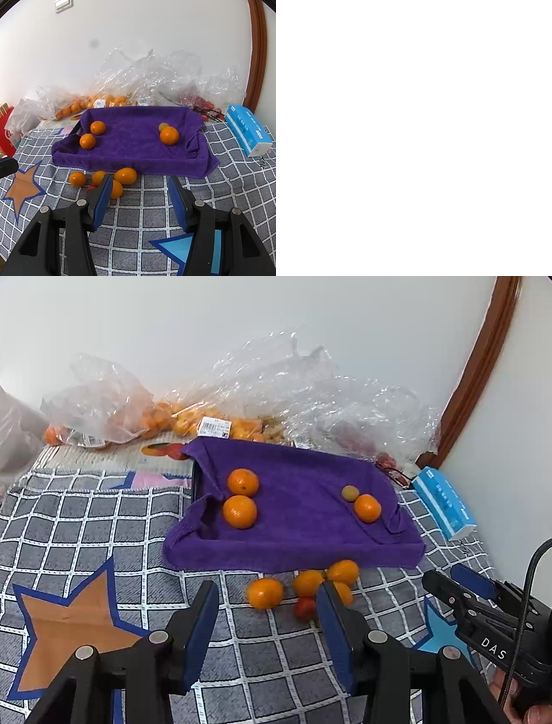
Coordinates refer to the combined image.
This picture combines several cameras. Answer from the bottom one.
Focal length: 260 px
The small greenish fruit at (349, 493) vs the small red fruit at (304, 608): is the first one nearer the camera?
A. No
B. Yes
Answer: A. No
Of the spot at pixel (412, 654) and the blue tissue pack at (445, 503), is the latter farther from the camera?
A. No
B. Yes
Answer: B. Yes
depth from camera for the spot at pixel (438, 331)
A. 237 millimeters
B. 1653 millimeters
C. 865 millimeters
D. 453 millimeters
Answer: D. 453 millimeters
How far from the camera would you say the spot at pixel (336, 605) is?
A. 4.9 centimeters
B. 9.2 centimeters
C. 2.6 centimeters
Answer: B. 9.2 centimeters
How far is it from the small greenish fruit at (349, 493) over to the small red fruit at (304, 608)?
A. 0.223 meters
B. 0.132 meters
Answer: A. 0.223 meters
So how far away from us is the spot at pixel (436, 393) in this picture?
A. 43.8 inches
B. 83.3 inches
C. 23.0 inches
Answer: C. 23.0 inches
